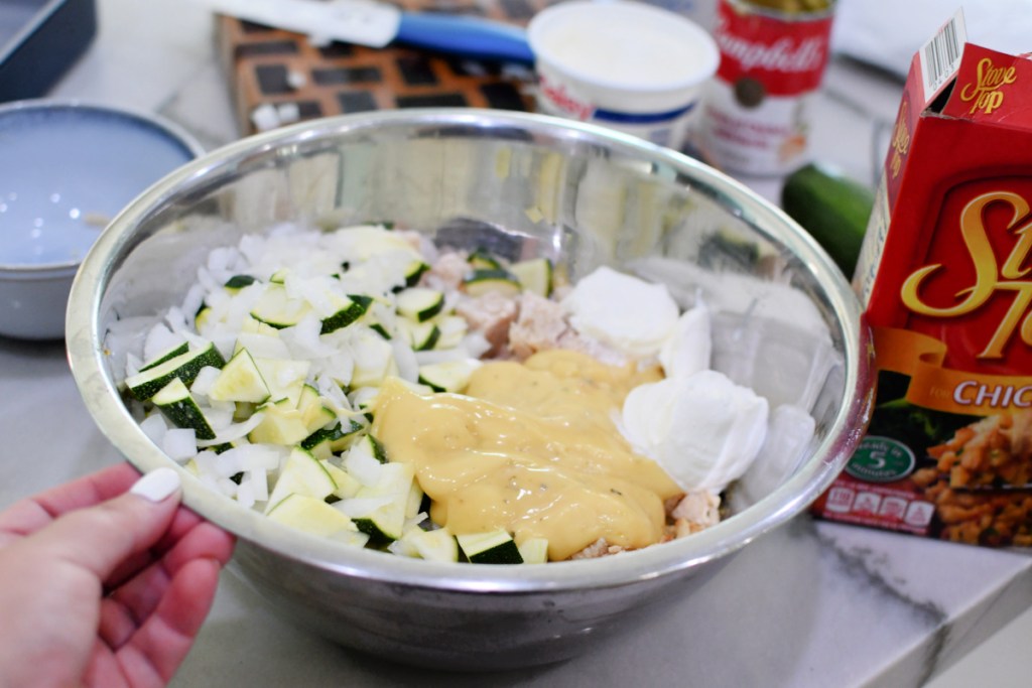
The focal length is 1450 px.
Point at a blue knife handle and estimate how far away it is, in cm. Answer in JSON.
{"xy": [465, 36], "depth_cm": 79.4}
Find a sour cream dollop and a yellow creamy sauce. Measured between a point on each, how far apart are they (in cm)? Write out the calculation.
Sour cream dollop: pixel (696, 427), depth ≈ 54.2 cm
Yellow creamy sauce: pixel (531, 454), depth ≈ 53.4 cm
Gap across the image ≈ 6.3 cm
Depth gap = 54.2 - 53.4 = 0.8 cm
Distance = √(gap across the image² + depth gap²) = √(6.3² + 0.8²) = 6.4 cm
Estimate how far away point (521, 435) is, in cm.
54.0
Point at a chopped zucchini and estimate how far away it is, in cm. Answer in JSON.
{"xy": [173, 371], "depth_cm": 51.3}
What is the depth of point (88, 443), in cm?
60.3
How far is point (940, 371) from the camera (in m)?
0.53
